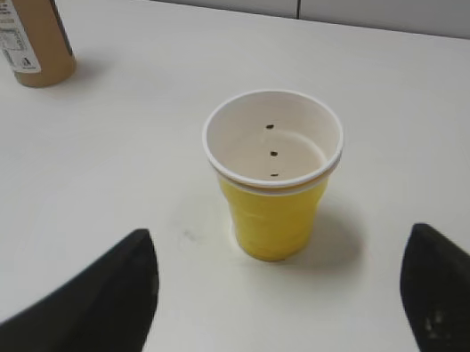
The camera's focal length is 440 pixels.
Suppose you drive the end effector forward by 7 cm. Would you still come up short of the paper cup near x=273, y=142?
yep
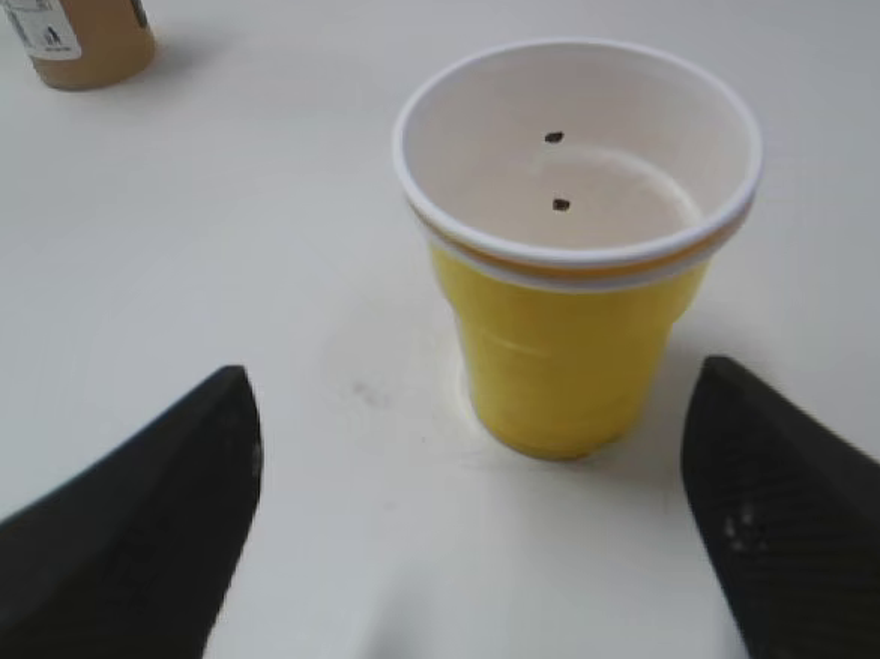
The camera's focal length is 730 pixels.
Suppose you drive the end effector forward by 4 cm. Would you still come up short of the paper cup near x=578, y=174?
yep
